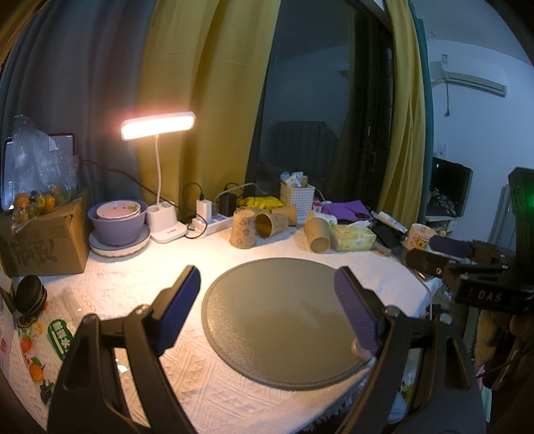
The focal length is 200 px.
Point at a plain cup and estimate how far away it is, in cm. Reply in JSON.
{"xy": [269, 225], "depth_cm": 58.5}
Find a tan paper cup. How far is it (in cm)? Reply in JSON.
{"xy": [316, 228], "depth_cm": 52.4}
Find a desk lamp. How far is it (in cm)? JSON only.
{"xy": [166, 228], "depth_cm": 51.3}
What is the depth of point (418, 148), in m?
0.958
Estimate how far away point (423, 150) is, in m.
0.940
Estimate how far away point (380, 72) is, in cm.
93.8
